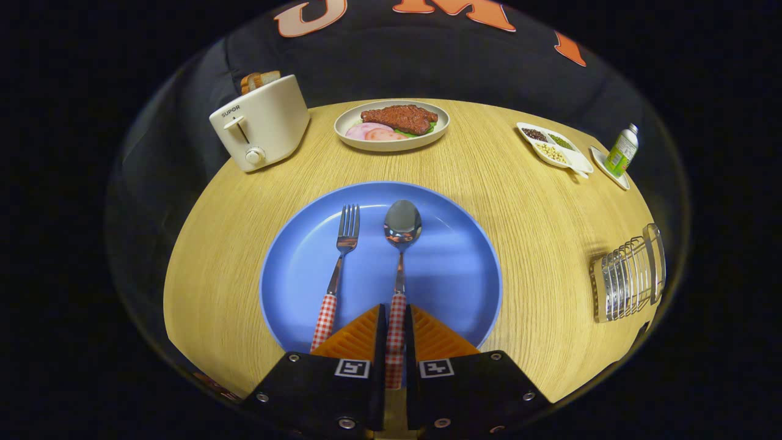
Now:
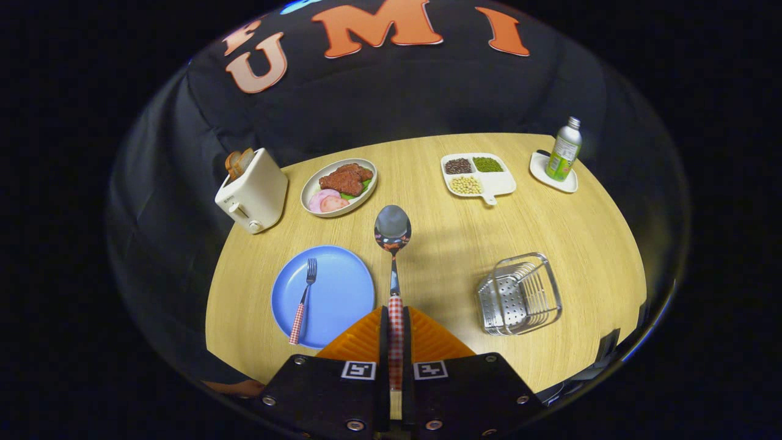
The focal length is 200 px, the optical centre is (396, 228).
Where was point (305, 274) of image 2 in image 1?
[335, 232]
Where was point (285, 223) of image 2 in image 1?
[300, 159]
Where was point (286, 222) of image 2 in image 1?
[302, 158]
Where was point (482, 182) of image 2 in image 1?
[565, 155]
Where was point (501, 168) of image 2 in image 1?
[574, 149]
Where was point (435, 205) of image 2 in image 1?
[525, 164]
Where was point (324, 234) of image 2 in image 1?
[369, 173]
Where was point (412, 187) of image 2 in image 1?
[491, 141]
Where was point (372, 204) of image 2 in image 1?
[444, 147]
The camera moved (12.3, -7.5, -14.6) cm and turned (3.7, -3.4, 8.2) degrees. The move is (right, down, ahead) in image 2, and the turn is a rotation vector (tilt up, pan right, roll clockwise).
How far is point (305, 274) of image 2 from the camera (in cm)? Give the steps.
In image 1: (335, 232)
Lens distortion: too large to triangulate
Estimated depth ≈ 34.3 cm
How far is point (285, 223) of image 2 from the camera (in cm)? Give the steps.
In image 1: (300, 159)
Lens distortion: too large to triangulate
Estimated depth ≈ 45.2 cm
